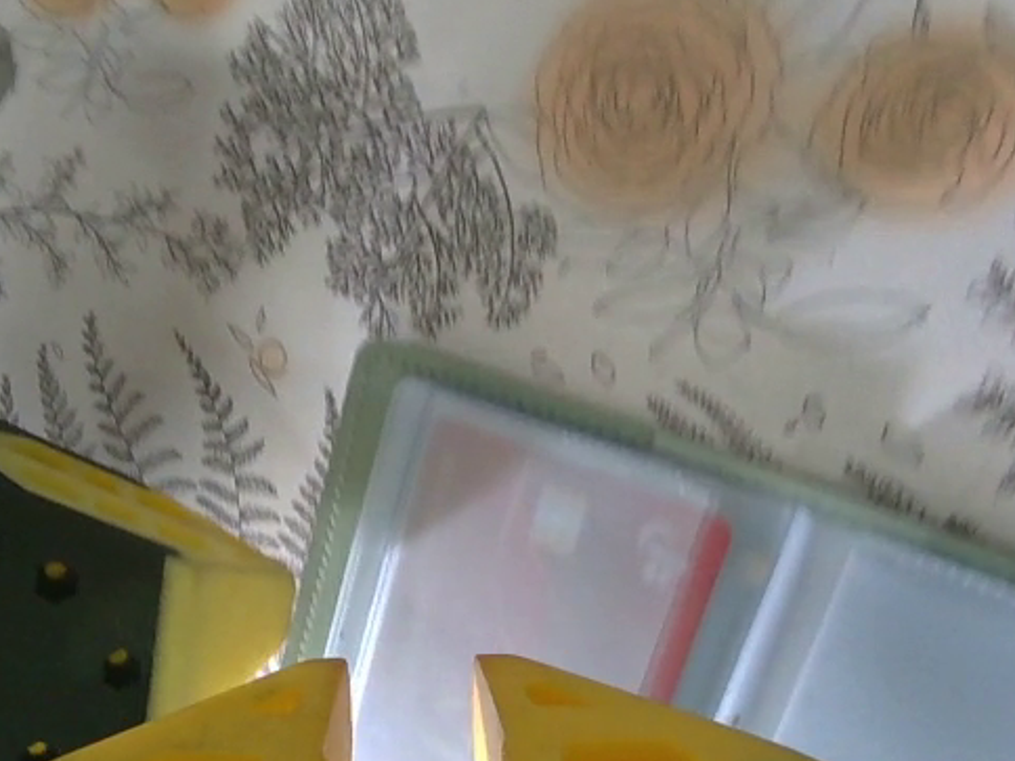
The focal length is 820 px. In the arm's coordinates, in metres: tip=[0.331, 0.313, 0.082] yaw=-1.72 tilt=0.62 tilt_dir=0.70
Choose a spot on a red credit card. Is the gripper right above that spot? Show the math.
Red credit card: at (565, 554)
Spot straight below the gripper: (563, 574)
Error right in the picture: about 0.001 m
Error up in the picture: about 0.003 m
Picture right, in the arm's axes = (cos(yaw), sin(yaw)) = (cos(-1.72), sin(-1.72)) = (-0.149, -0.989)
Picture up, in the arm's axes = (-sin(yaw), cos(yaw)) = (0.989, -0.149)
Move = error right * picture right + error up * picture up = 0.001 * (-0.149, -0.989) + 0.003 * (0.989, -0.149) = (0.003, -0.001) m
Target = tip + move = (0.331, 0.313) + (0.003, -0.001) = (0.334, 0.312) m
Length of the move = sqrt(0.003^2 + (-0.001)^2) = 0.003 m
Lined up (within 0.02 m)? 0.003 < 0.02, so yes
